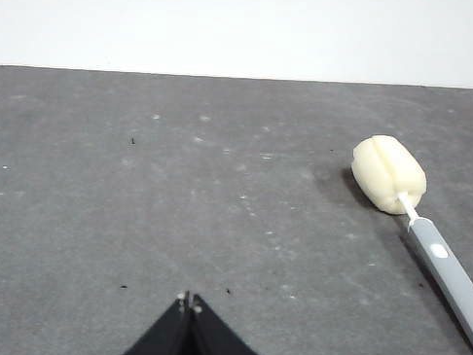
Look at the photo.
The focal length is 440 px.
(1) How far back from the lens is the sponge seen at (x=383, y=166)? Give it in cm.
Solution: About 39.8 centimeters from the camera.
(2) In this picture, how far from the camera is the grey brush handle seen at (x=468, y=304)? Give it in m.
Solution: I'd estimate 0.292 meters.
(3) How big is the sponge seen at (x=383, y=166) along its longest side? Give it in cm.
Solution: Roughly 8.1 centimeters.
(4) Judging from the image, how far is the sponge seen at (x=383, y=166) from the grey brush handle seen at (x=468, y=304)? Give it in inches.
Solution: My estimate is 5.9 inches.
